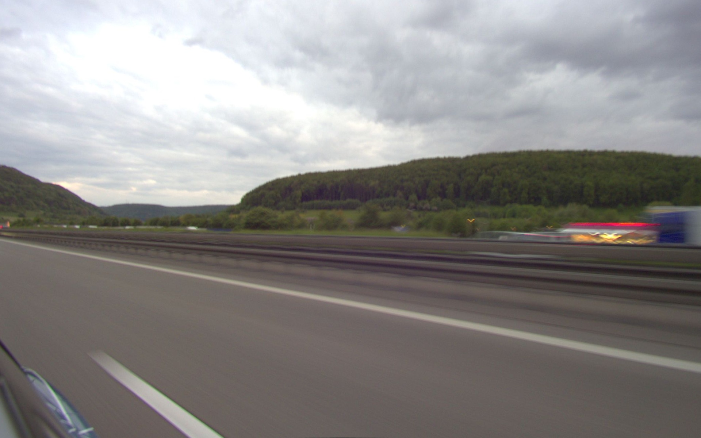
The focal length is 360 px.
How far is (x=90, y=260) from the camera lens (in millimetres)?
17038

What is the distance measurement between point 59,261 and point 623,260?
20351 millimetres

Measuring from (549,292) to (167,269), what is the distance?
12.1m

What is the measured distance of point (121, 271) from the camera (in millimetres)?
12397

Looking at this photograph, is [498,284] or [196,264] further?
[196,264]

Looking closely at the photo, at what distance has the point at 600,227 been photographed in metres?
60.7

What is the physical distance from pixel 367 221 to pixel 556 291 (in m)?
73.2

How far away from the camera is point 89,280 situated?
33.4ft

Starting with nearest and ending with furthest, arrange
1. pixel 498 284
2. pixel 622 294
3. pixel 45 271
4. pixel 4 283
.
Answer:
pixel 622 294, pixel 498 284, pixel 4 283, pixel 45 271

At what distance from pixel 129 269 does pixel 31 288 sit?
12.9 feet

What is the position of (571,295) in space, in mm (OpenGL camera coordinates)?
(3493, -1169, -5624)

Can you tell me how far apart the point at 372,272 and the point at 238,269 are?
6.51 m

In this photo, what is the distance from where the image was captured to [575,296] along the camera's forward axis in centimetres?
560

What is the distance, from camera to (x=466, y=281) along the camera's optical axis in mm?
6661

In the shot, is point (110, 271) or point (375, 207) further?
point (375, 207)

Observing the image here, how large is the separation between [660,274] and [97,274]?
14.7 meters

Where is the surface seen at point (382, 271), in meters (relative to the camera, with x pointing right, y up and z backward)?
(0.82, -1.14, -7.91)

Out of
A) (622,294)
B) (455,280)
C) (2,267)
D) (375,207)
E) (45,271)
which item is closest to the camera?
(622,294)

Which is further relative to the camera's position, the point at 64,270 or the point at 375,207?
the point at 375,207

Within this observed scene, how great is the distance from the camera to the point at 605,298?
17.4 feet

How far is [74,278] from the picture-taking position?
35.3 feet

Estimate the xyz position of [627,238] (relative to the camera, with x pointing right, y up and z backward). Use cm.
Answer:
(4373, -306, -5637)

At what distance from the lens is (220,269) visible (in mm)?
13034
